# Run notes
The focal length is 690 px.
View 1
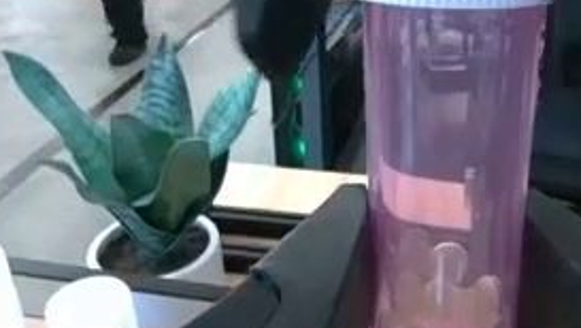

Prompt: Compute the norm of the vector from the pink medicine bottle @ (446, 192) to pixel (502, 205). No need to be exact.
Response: 0.01 m

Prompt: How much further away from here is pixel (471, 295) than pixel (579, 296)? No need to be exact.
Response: 0.02 m

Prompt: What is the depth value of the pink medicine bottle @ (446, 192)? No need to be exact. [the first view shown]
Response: 0.09 m

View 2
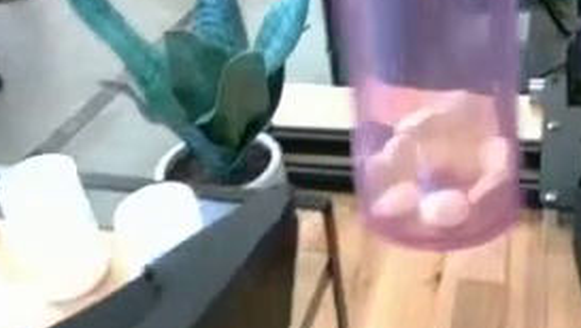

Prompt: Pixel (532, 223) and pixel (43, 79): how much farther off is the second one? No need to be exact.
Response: 2.29 m

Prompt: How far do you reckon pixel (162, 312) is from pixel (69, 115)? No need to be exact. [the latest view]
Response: 2.62 m

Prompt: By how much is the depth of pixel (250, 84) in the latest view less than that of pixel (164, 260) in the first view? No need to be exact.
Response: 0.07 m

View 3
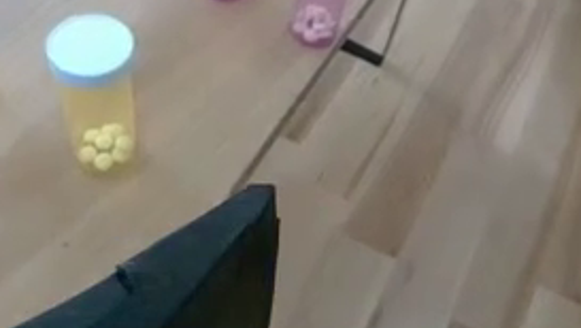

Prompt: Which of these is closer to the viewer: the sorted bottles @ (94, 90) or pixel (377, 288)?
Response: The sorted bottles @ (94, 90)

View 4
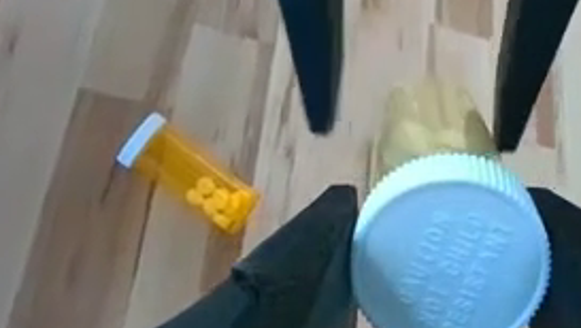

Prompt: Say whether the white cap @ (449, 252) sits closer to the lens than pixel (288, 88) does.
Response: Yes

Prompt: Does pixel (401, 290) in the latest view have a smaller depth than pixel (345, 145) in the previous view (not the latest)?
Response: Yes

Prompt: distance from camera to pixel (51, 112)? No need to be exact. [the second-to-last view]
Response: 0.28 m

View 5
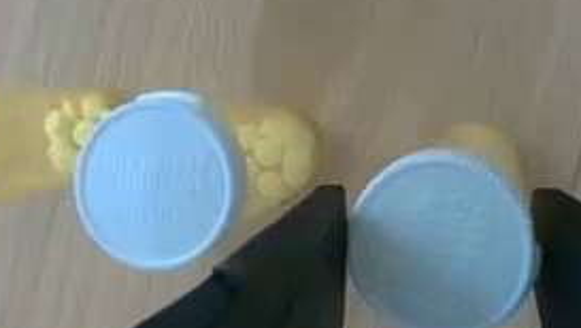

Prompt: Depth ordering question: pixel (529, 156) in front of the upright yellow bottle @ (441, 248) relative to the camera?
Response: No

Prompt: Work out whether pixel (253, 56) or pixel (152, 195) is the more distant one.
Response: Pixel (253, 56)

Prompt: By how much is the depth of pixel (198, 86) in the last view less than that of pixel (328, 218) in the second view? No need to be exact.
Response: 0.16 m

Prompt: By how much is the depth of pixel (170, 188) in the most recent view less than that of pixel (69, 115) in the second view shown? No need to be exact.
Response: 2.46 m

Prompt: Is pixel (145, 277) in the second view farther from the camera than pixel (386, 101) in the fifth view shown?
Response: No

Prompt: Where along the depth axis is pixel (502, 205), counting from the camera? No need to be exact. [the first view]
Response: 0.09 m

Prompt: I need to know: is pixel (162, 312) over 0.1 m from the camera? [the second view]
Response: No

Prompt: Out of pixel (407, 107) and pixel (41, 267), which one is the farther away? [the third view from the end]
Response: Pixel (407, 107)

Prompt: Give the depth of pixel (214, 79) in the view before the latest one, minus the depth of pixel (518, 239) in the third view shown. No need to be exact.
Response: -0.09 m

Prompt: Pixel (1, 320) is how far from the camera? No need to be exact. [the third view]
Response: 0.24 m

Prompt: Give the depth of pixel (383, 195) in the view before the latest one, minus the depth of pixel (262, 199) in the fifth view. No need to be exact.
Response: -0.08 m

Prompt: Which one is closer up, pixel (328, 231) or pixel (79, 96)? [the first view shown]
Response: Pixel (328, 231)

